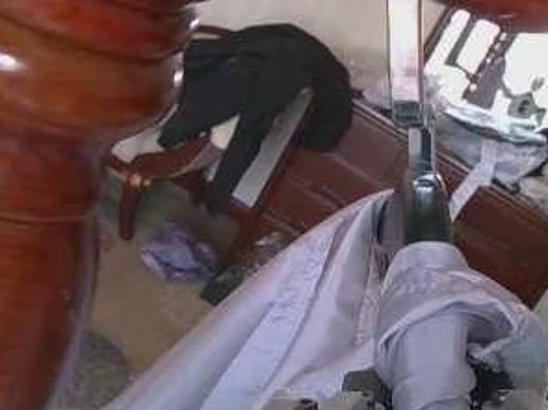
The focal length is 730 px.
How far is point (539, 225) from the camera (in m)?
2.808
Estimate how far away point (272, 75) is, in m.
2.528
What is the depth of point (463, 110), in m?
2.944
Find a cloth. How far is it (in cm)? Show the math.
Pixel: (249, 73)
Edges: (167, 147), (333, 57)
Span in pixels = √((333 - 167)² + (147 - 57)²) = 189 px
Actual span ≈ 69.2 cm
Distance = focal length × actual span / span in pixels = 730 × 69.2 / 189 = 267.3 cm
